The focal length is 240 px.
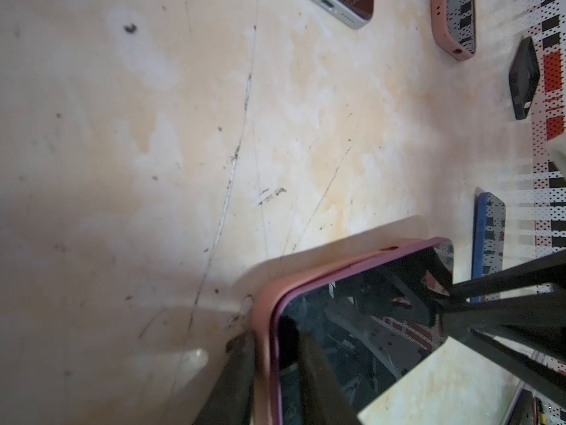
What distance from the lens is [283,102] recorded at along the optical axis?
11.0 centimetres

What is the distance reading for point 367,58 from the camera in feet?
0.49

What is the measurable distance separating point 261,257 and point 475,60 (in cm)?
33.2

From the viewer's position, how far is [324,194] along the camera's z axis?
12.6 cm

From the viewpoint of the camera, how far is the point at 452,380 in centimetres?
22.6

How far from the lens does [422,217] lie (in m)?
0.19

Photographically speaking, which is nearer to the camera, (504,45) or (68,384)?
(68,384)

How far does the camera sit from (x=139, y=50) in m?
0.08

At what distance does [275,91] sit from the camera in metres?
0.11

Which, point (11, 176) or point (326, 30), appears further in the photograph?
point (326, 30)

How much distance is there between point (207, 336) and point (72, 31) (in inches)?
3.88

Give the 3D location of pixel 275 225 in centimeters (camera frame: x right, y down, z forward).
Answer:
(-0.3, 0.5, 10.7)

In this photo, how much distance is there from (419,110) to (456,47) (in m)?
0.09

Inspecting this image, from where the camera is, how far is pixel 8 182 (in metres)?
0.06

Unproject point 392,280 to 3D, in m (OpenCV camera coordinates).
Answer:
(0.059, 0.034, 0.132)

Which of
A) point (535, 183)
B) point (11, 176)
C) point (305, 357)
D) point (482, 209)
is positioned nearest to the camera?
point (11, 176)

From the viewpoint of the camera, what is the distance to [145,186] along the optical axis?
0.252ft

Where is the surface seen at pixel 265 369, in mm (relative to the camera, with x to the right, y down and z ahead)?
(-6, 53, 87)

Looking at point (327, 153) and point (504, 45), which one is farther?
point (504, 45)

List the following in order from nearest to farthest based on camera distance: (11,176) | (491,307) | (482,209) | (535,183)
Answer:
1. (11,176)
2. (491,307)
3. (482,209)
4. (535,183)

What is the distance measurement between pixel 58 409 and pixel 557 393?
8.38 inches

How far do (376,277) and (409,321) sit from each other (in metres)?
0.04

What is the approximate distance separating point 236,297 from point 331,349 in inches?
1.79
